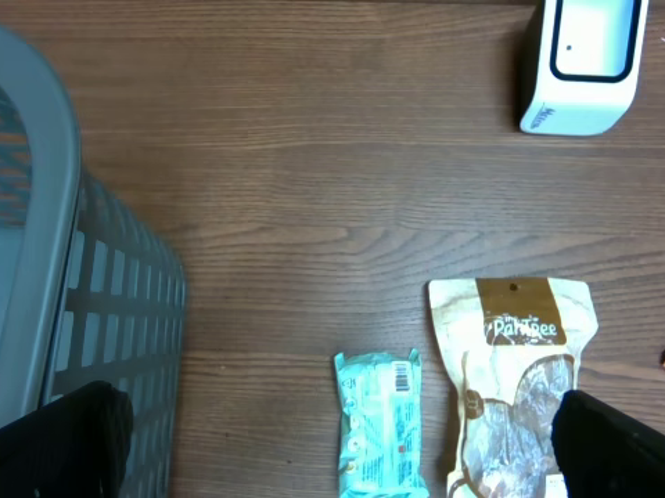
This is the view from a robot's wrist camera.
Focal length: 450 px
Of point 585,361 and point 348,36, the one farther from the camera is point 348,36.
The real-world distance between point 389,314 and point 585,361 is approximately 18.7 cm.
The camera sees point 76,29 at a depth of 49.0 cm.
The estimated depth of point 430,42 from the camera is 47.5 cm.
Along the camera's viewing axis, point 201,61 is 47.8 cm out.
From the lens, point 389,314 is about 42.5 cm away.
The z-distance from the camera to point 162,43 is 48.4 cm.
